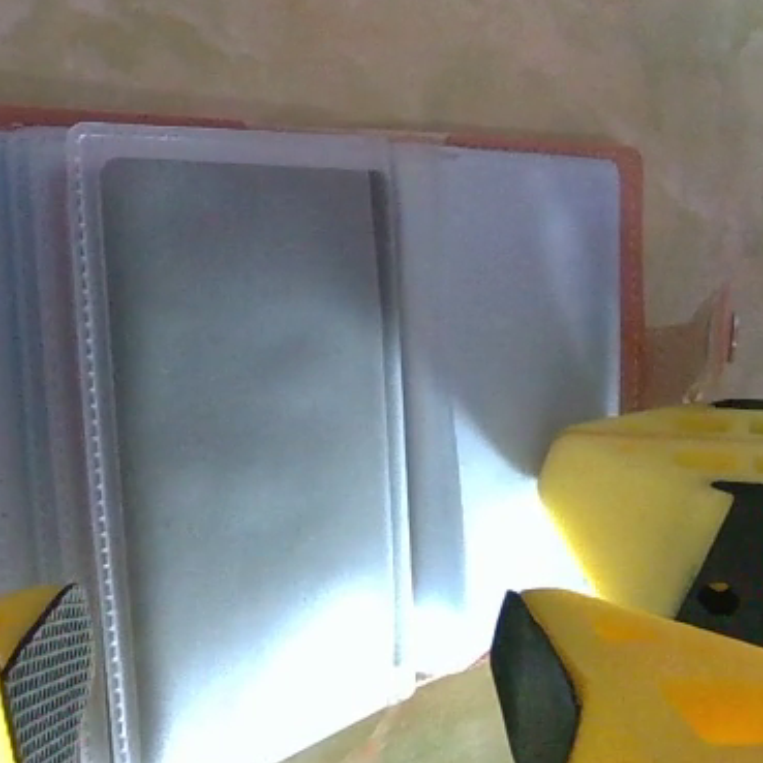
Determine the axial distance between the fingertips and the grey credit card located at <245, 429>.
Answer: The grey credit card located at <245, 429>: 2.8 centimetres.
